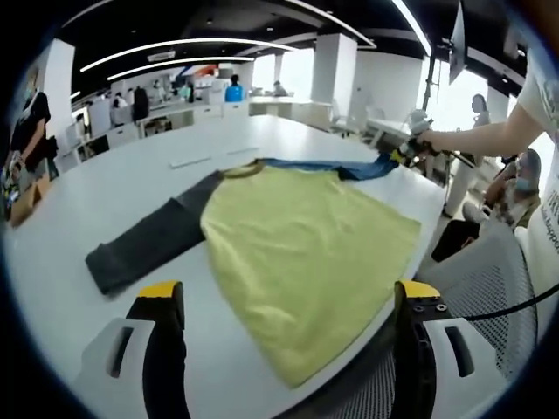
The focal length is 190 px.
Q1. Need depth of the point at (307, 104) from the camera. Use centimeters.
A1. 279.3

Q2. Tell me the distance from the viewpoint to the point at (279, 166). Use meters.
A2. 0.473

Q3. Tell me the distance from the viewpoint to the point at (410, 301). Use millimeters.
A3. 72

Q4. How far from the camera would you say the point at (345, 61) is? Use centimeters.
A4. 302.1

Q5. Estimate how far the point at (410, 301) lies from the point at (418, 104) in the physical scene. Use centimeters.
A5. 459.8

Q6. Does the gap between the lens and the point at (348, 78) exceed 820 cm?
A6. No

